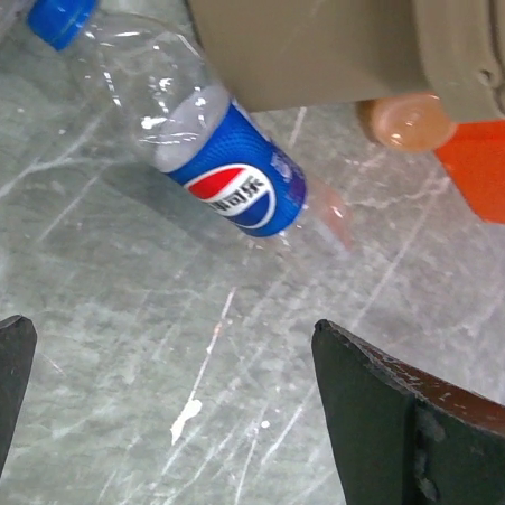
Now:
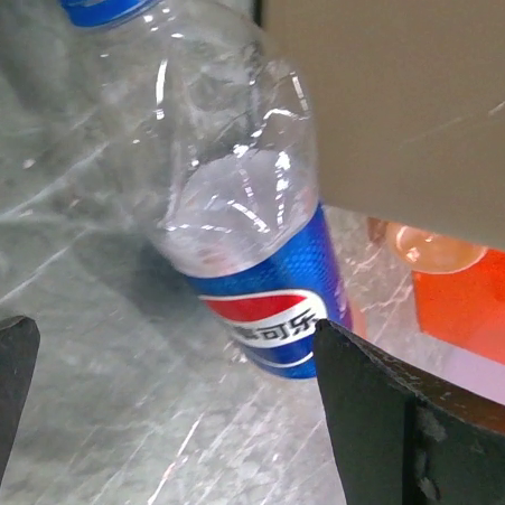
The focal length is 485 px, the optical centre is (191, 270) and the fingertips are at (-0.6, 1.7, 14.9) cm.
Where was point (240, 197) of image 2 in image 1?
[174, 117]
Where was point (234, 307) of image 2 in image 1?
[202, 187]
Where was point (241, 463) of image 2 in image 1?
[287, 331]
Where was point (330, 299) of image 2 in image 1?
[268, 168]
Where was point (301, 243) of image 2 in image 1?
[224, 133]
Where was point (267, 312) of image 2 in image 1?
[221, 185]
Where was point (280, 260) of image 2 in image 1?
[213, 146]
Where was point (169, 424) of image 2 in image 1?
[207, 293]
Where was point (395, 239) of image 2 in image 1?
[379, 131]
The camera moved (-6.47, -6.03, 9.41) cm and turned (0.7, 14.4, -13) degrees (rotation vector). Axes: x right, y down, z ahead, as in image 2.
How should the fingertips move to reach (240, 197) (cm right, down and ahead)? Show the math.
Same point in image 1: (174, 117)
Lens distortion: small
Corrected for the turn = (174, 117) rotated by (-0.7, -14.4, 13) degrees = (86, 105)
Disparity in x = 86 - 240 = -154 px
Pixels from centre = 86 - 191 = -105 px
Depth = (focal length · move right - pixels from centre · move ahead) / disparity = (485 · (-6.47) - (-105) · 9.41) / (-154) = (-3137.95 - (-988.05)) / (-154) = -2149.9 / (-154) = 14.0 cm
Right of the camera = (x - centre x) · depth / focal length = (240 - 191) · 14.0 / 485 = 1.4 cm
Down from the camera = (y - centre y) · depth / focal length = (197 - 270) · 14.0 / 485 = -2.1 cm
Offset = (right, down, depth) - fingertips = (1.4, -2.1, 14.0) - (-0.6, 1.7, 14.9) = (2.0, -3.8, -0.9) cm
Between the fingers? no
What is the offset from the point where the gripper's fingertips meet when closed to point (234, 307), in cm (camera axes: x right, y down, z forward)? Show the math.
Same point in image 1: (202, 187)
Lens distortion: small
Corrected for the turn = (202, 187) rotated by (-0.7, -14.4, 13) degrees = (98, 182)
Disparity in x = 98 - 234 = -136 px
Pixels from centre = 98 - 191 = -93 px
Depth = (focal length · move right - pixels from centre · move ahead) / disparity = (485 · (-6.47) - (-93) · 9.41) / (-136) = (-3137.95 - (-875.13)) / (-136) = -2262.82 / (-136) = 16.6 cm
Right of the camera = (x - centre x) · depth / focal length = (234 - 191) · 16.6 / 485 = 1.5 cm
Down from the camera = (y - centre y) · depth / focal length = (307 - 270) · 16.6 / 485 = 1.3 cm
Offset = (right, down, depth) - fingertips = (1.5, 1.3, 16.6) - (-0.6, 1.7, 14.9) = (2.1, -0.4, 1.7) cm
Between the fingers? maybe
